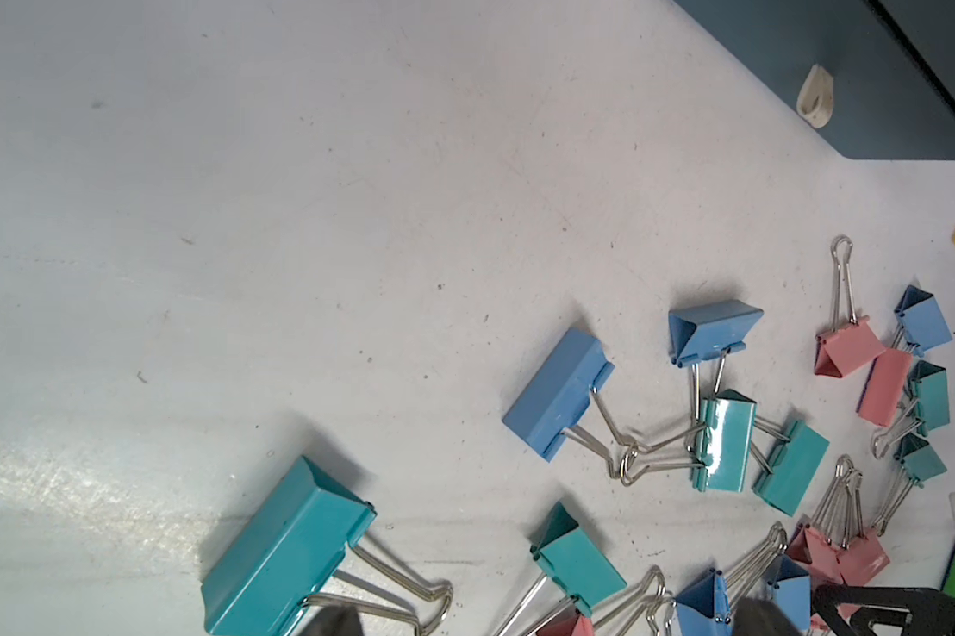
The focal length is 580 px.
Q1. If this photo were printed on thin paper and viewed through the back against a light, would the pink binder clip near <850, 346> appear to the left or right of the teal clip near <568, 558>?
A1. Left

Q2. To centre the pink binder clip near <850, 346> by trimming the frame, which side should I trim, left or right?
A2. Left

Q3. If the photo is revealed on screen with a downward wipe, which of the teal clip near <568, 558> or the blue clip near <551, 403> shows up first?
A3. The blue clip

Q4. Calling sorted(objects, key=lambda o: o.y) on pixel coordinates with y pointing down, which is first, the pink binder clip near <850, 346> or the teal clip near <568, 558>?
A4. The pink binder clip

